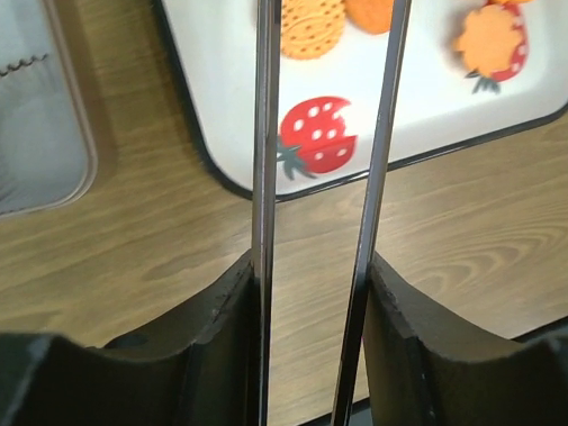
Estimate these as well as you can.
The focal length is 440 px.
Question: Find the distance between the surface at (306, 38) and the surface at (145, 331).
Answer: 20.4 centimetres

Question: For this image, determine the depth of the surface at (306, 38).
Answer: 24.4 centimetres

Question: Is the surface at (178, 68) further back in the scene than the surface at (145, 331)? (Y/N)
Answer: Y

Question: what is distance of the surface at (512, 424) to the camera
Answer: 3.9 centimetres

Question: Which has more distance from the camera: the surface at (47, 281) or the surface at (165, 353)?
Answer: The surface at (47, 281)

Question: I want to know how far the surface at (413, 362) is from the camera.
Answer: 6.4 centimetres

